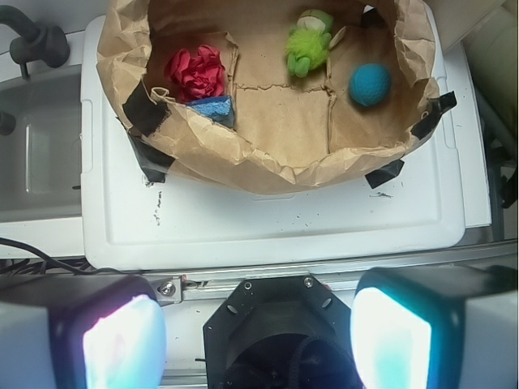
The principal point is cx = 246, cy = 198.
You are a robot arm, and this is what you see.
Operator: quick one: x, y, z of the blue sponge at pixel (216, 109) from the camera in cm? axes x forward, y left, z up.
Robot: (24.7, 2.8, 8.3)
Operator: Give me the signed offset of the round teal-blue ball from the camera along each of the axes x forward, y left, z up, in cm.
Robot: (25.6, -12.1, 11.5)
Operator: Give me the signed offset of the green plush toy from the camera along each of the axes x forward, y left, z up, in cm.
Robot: (26.3, -6.5, 16.3)
